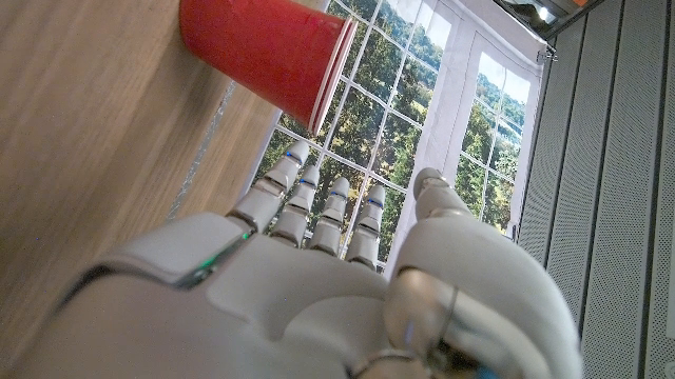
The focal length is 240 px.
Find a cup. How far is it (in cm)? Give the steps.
Location: (264, 47)
Edge pixels: (180, 22), (337, 79)
Apparent span = √((337 − 180)² + (79 − 22)²) = 167 px
Actual span ≈ 12.9 cm
Depth = focal length × actual span ÷ apparent span = 240 × 12.9 ÷ 167 = 18.5 cm
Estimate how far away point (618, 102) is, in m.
1.346
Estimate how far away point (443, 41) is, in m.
0.800
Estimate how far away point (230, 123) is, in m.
0.345
